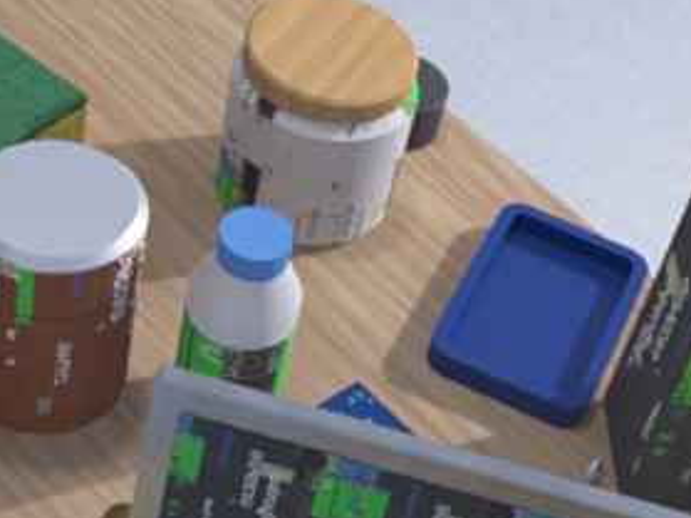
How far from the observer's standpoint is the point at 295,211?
0.83 metres

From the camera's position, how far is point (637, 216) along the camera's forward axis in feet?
6.58

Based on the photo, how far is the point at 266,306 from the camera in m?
0.70

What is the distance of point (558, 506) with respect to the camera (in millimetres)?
497

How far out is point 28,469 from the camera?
28.73 inches

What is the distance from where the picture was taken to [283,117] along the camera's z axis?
794mm

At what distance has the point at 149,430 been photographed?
0.51 m
